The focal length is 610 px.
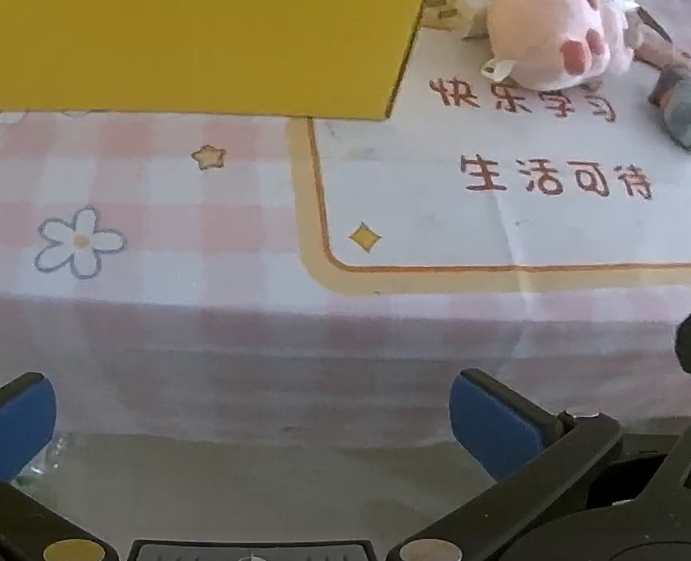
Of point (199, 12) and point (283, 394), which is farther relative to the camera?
point (283, 394)

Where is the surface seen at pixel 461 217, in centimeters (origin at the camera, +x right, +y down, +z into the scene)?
(5.7, -3.0, 29.4)

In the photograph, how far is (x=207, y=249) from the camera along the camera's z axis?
0.256 m

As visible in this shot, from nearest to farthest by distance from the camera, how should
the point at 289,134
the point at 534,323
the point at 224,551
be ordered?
the point at 224,551 < the point at 534,323 < the point at 289,134

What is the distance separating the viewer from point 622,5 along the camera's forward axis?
424 millimetres

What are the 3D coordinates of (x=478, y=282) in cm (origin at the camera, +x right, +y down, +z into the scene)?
(6.1, 0.1, 27.6)

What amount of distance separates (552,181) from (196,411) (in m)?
0.227

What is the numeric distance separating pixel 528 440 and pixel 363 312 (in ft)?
0.500

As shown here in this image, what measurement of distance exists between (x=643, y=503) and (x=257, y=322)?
0.643 ft

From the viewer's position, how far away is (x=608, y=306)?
286 millimetres

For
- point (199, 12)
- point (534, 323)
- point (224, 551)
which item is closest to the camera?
point (224, 551)

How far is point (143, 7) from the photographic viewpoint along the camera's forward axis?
0.772ft

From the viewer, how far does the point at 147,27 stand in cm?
24.4

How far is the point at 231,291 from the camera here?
0.814ft

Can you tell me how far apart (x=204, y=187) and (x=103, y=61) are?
0.079 m

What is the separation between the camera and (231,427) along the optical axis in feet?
1.035

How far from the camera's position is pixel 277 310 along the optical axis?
0.815 feet

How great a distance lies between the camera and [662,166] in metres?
0.356

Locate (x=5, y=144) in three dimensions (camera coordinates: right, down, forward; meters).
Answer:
(-0.167, -0.066, 0.261)

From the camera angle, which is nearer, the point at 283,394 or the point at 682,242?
the point at 283,394

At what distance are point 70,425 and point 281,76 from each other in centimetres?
21.9

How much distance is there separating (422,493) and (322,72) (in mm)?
764

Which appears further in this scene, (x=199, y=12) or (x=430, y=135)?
(x=430, y=135)
